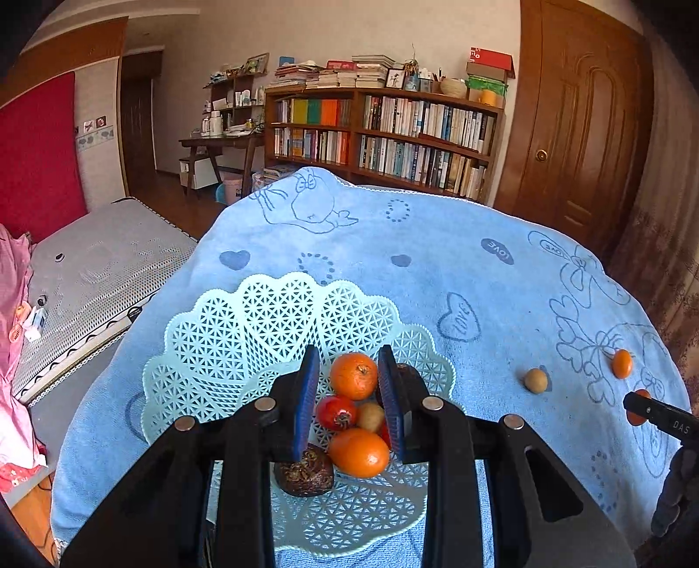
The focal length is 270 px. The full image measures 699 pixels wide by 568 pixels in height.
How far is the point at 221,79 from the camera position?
1.846 m

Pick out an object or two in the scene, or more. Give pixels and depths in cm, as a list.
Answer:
- basket (218, 340): 19.9 cm

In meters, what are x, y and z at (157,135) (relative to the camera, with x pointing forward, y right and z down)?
(3.505, -3.551, -2.826)

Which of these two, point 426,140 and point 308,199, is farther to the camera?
point 426,140

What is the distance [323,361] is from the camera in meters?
0.236

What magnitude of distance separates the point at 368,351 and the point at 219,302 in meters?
0.135

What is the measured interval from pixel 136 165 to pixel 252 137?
3895 millimetres

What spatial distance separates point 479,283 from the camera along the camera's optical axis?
0.354 meters

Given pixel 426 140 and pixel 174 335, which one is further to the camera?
pixel 426 140

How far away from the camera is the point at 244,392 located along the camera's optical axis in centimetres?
19.4

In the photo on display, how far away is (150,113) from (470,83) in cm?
557.3

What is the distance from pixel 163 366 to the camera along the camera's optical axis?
0.476ft

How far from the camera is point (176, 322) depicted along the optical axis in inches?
6.55

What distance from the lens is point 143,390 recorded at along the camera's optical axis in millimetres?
146

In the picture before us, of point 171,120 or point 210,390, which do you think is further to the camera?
point 171,120

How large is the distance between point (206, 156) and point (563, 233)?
3.337 metres

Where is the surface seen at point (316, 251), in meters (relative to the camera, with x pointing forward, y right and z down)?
(0.368, -0.042, -0.049)

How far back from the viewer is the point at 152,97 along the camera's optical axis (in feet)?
10.377
